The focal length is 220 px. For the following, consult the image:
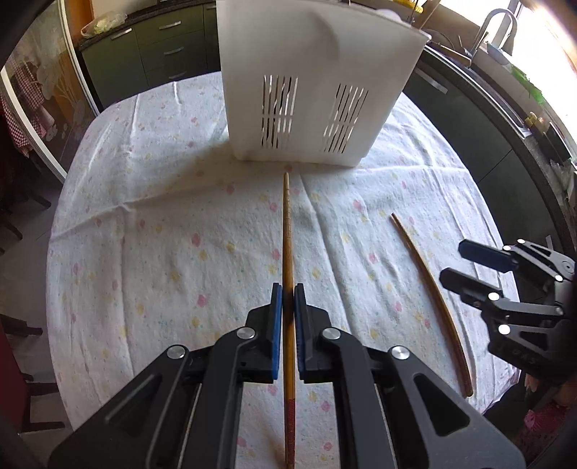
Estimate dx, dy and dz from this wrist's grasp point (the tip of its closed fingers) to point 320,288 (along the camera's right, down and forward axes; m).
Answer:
(0.026, 0.005, 0.036)

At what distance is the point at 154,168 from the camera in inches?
7.71

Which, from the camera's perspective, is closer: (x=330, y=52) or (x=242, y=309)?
(x=330, y=52)

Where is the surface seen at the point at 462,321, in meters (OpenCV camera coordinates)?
(0.180, 0.087, 0.162)

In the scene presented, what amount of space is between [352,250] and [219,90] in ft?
0.927

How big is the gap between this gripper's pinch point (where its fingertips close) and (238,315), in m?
0.046

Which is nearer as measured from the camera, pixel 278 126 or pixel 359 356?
pixel 359 356

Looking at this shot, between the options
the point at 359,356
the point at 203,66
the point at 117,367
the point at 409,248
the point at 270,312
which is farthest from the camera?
the point at 203,66

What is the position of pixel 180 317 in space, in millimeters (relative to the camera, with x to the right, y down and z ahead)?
(-79, 60, 145)

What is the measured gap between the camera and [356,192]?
20.5 cm

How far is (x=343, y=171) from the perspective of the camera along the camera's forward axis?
21.5 centimetres

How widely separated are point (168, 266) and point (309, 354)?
136 mm

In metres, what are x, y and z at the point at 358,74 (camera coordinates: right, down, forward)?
(0.049, -0.111, 0.117)

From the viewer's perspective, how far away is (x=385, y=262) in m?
0.180

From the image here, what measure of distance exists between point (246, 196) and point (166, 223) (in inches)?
2.96

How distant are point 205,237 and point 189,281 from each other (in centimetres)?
3.7

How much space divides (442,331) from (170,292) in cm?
24.2

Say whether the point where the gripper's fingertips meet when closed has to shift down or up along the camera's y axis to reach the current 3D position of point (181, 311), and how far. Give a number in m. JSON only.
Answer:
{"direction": "down", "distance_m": 0.021}

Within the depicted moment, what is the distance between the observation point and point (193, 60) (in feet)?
3.721

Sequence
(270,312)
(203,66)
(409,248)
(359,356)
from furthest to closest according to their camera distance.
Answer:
(203,66), (409,248), (270,312), (359,356)

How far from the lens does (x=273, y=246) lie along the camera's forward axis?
0.175m

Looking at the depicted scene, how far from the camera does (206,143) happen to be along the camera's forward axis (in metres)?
0.214

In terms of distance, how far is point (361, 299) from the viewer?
0.538 ft

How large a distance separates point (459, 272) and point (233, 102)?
20.9 centimetres

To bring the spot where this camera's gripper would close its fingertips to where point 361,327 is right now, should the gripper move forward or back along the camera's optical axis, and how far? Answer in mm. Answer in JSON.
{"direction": "forward", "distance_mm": 24}

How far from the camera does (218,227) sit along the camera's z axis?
0.176 m

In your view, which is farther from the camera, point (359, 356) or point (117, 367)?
point (117, 367)
